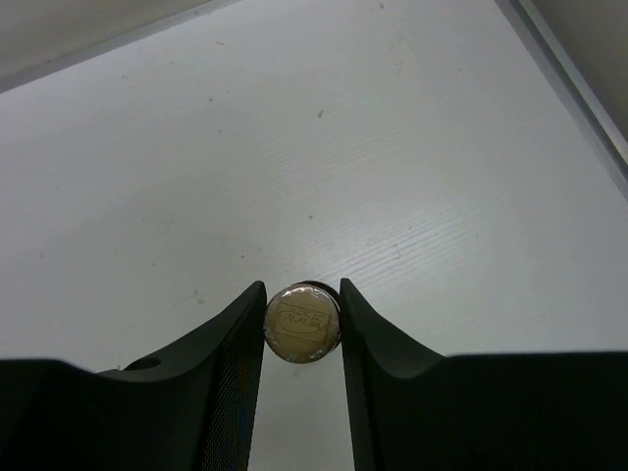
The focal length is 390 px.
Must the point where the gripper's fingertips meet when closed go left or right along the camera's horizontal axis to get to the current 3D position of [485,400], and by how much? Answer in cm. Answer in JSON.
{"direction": "right", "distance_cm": 1.9}

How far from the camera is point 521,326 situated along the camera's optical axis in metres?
0.280

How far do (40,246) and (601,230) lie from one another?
17.44 inches

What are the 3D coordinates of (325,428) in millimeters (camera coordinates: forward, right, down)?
(269, 7, 133)

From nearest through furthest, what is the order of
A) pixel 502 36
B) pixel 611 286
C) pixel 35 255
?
1. pixel 611 286
2. pixel 35 255
3. pixel 502 36

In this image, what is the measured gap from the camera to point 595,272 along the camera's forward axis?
28.7 cm

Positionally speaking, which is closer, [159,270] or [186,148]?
[159,270]

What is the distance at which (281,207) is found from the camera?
0.308 meters

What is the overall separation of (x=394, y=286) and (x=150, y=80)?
275 mm

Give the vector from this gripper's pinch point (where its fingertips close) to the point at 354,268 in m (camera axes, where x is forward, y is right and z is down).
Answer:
(0.145, 0.035, 0.003)

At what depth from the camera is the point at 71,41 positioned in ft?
1.160

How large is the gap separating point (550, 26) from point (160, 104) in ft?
1.165

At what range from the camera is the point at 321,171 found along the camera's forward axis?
0.313 meters

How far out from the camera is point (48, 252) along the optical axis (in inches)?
12.06

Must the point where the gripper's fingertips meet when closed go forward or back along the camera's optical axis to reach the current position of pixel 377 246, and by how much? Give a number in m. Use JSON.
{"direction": "forward", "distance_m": 0.148}

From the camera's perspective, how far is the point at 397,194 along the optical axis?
306mm

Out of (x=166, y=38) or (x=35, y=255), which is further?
(x=166, y=38)

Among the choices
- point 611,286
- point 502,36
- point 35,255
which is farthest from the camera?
point 502,36

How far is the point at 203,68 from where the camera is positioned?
1.117 feet

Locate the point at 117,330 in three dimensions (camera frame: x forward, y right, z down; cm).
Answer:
(29.0, -15.0, 6.9)

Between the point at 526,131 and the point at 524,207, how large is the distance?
6.6 cm

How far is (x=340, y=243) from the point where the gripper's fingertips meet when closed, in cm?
15.2

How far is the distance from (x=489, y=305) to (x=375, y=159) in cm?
14.2

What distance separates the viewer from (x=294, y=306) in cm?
12.9

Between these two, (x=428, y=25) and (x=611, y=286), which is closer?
(x=611, y=286)

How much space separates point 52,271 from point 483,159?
1.168ft

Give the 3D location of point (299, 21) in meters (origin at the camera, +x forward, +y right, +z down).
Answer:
(0.348, -0.014, -0.198)
